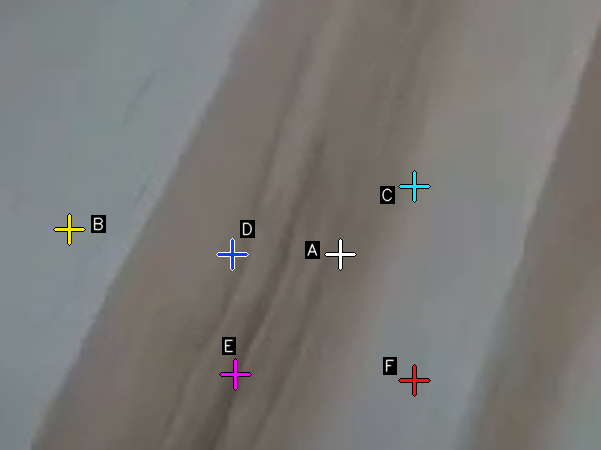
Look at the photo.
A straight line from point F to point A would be 1.8 centimetres long.
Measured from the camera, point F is 11.2 centimetres away.
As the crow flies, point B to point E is 2.6 centimetres.
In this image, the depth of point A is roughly 12.0 centimetres.
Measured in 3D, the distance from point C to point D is 2.3 centimetres.
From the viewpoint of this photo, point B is 12.5 centimetres away.
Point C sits 12.3 centimetres from the camera.
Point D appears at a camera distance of 12.2 centimetres.
